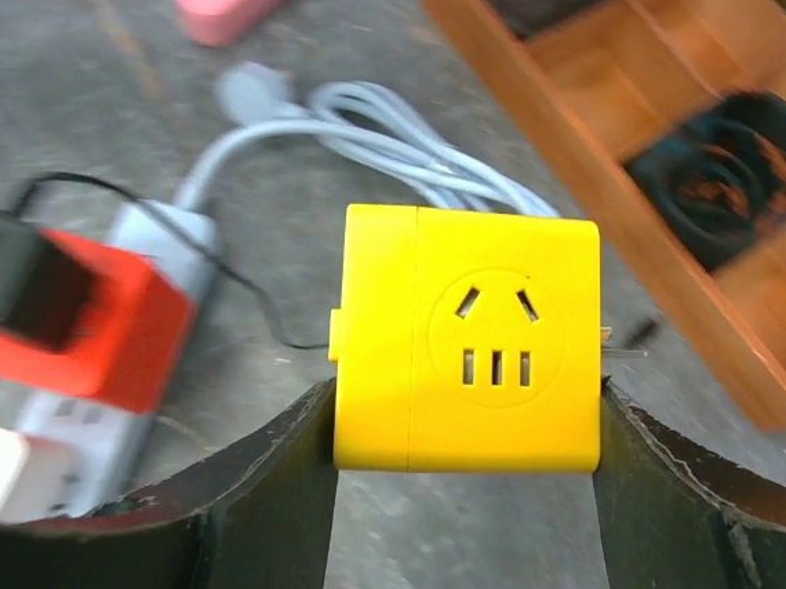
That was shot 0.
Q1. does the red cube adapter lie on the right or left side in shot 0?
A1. left

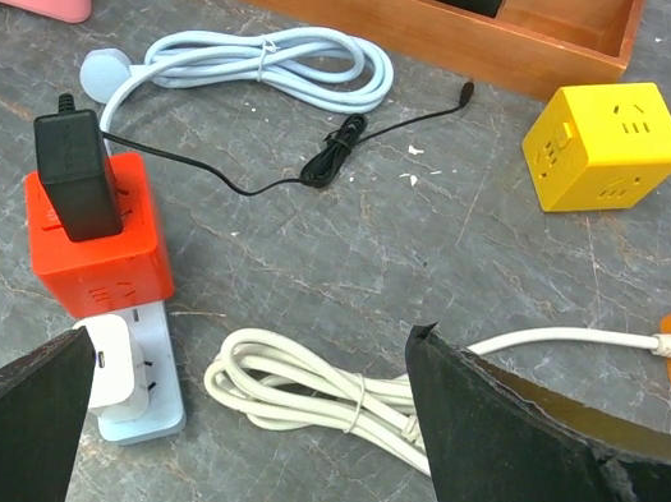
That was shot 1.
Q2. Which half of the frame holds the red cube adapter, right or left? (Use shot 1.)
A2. left

